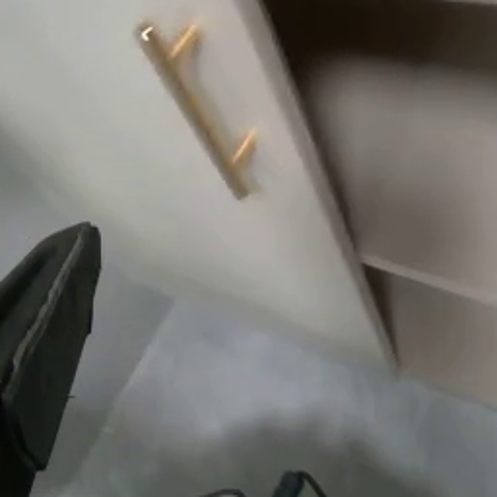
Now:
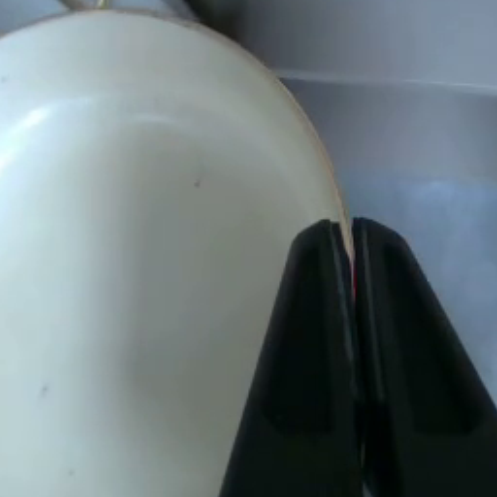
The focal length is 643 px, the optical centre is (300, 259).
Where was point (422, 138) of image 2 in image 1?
out of view
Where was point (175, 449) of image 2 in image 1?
out of view
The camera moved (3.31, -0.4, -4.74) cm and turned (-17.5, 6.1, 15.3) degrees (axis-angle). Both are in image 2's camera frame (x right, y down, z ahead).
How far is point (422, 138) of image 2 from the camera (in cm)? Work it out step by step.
Match in image 1: out of view, so can't triangulate
Depth by eye ~ 79.1 cm
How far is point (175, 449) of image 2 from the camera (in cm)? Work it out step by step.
Match in image 1: out of view, so can't triangulate
Depth by eye ~ 16.0 cm
